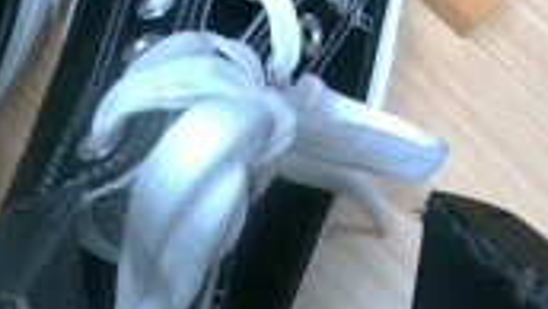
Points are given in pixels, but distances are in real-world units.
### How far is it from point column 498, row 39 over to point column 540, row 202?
5.7 centimeters

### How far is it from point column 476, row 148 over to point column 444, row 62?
3.1 centimeters

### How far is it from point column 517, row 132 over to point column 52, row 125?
15.2 centimeters

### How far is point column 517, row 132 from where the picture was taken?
23.6 centimeters

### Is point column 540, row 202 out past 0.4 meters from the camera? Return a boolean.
false

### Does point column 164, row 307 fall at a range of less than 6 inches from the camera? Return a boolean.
true

